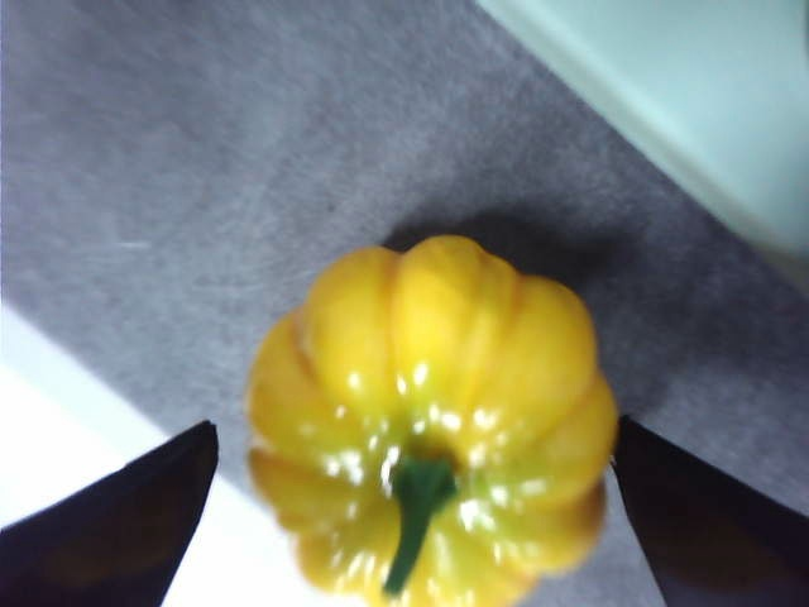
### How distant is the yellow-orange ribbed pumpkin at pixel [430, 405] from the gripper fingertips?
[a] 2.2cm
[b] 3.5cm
a

